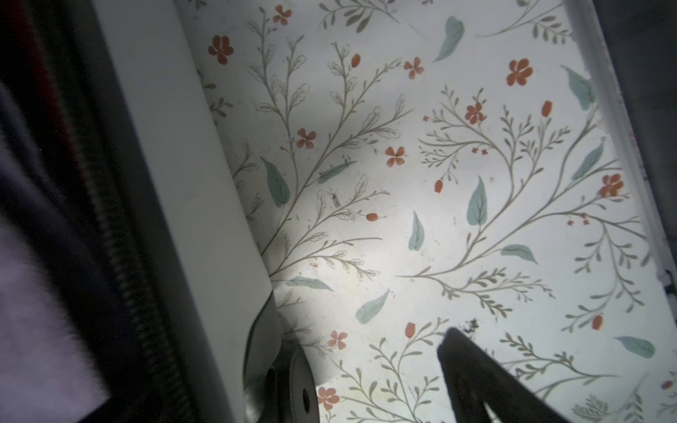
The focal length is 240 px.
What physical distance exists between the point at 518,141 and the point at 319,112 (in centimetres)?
13.6

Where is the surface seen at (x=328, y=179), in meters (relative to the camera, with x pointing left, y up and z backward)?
(-0.002, 0.017, -0.167)

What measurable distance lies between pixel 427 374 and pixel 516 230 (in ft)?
0.39

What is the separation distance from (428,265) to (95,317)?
0.597 ft

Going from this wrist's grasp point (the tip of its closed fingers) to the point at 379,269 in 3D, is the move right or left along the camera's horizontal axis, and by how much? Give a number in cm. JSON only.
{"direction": "right", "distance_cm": 3.9}

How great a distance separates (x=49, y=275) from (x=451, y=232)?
0.21 m

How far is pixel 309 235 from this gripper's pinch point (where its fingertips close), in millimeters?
84

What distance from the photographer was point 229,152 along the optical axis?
0.550 feet

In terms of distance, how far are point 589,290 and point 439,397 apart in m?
0.13

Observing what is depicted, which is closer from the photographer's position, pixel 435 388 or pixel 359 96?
pixel 359 96

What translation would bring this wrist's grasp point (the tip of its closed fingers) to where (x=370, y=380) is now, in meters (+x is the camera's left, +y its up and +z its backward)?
(-0.035, -0.075, -0.088)

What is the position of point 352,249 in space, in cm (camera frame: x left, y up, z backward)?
(-1.9, -2.9, -17.2)

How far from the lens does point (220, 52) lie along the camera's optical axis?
0.16m

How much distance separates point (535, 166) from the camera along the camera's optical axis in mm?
162

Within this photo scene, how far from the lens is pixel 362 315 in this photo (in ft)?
0.58

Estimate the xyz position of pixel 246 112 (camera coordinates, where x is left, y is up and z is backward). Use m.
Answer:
(0.055, 0.060, -0.164)

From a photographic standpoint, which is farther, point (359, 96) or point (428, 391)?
point (428, 391)

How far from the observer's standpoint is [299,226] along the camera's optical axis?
17.2 cm

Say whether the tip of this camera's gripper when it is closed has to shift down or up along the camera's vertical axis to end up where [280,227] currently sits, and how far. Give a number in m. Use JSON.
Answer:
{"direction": "up", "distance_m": 0.036}

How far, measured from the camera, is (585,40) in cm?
15.3

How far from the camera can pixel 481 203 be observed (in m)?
0.17

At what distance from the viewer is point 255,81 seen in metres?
0.16

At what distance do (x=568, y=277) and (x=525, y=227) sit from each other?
0.05m

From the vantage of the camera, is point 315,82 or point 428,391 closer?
point 315,82

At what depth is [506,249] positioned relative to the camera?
168 millimetres
